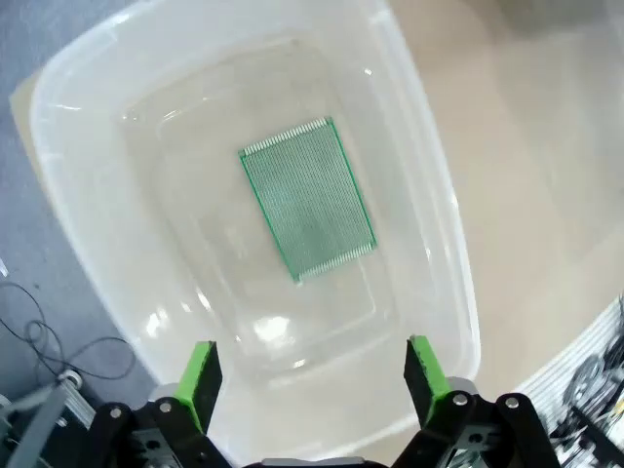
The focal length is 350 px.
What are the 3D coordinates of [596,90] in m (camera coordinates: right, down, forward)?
(0.360, -0.188, 0.310)

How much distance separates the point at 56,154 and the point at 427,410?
0.213m

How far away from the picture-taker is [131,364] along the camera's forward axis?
114.4 cm

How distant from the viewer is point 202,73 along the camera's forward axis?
0.779 ft

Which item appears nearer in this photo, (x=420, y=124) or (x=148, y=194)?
(x=420, y=124)

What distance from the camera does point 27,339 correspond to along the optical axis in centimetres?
101.5

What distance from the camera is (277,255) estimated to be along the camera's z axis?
0.955 feet

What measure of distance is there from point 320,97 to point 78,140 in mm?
180

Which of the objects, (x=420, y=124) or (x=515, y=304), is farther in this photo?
(x=515, y=304)

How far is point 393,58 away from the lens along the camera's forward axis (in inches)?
6.83

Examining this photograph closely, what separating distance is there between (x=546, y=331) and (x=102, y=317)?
1270mm

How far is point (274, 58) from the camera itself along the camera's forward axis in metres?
0.245

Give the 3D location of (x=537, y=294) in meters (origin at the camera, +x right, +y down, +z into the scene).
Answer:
(0.278, 0.069, 0.368)

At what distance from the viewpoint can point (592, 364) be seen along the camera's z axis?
0.658 m

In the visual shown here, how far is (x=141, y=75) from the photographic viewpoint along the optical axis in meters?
0.214

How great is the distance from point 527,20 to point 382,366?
40.3 cm

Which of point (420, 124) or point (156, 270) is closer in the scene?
point (420, 124)
